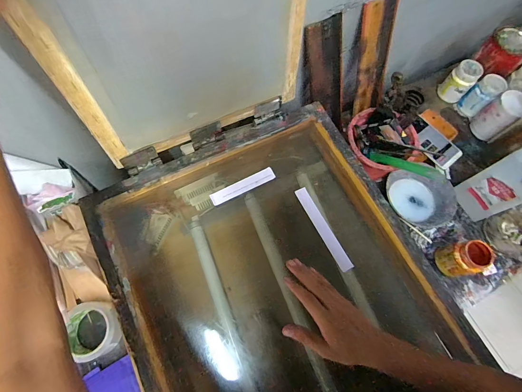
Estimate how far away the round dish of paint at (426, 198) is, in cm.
68.7
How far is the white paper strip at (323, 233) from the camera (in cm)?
52.0
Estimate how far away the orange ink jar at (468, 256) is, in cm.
61.3
